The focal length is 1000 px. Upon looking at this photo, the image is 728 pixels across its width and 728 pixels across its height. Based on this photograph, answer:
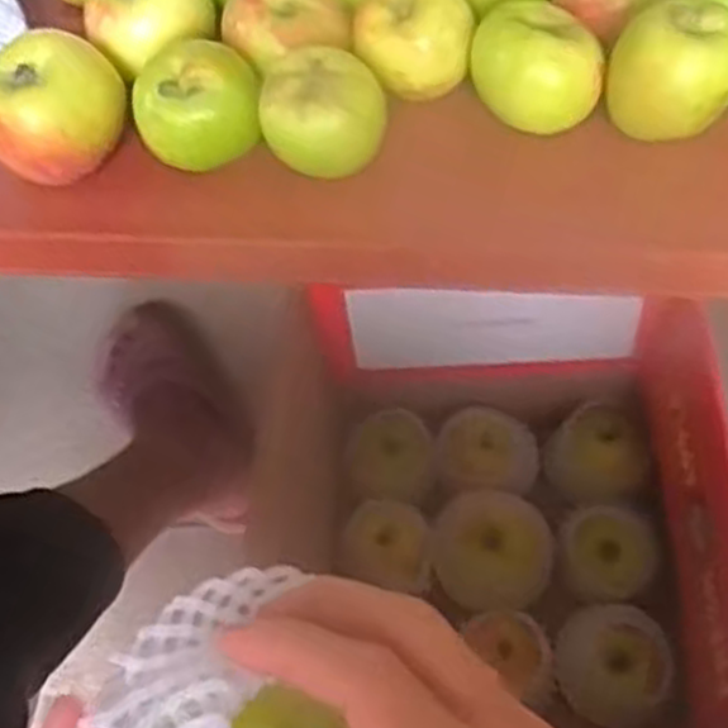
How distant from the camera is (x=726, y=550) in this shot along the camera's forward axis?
57.9 centimetres

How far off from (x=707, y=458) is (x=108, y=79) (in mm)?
409

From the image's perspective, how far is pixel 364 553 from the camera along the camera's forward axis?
30.47 inches

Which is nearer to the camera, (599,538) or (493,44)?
(493,44)

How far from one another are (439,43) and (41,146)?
0.651 feet

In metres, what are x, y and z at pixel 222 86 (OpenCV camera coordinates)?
(-0.067, -0.131, 0.468)

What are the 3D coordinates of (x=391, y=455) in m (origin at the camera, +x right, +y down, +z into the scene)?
(0.023, 0.074, 0.818)

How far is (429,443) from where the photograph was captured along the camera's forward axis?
2.674 ft

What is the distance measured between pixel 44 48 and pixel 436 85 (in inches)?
7.45

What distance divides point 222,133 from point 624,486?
18.11 inches

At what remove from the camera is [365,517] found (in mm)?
776

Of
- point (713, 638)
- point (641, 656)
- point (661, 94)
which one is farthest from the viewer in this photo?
point (641, 656)

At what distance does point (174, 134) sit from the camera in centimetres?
47.6

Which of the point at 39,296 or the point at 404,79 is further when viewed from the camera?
the point at 39,296

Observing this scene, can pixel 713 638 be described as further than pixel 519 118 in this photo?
Yes

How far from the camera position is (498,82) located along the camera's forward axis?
0.473 m

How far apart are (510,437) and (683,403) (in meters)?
0.183

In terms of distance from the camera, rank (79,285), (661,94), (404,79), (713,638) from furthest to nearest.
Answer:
(79,285)
(713,638)
(404,79)
(661,94)

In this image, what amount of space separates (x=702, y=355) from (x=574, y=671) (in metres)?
0.259

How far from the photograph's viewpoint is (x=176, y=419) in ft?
2.639

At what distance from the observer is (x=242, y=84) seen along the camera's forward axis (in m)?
0.475

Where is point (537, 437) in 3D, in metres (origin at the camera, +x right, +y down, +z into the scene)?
(0.140, 0.059, 0.804)

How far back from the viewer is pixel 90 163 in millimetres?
496
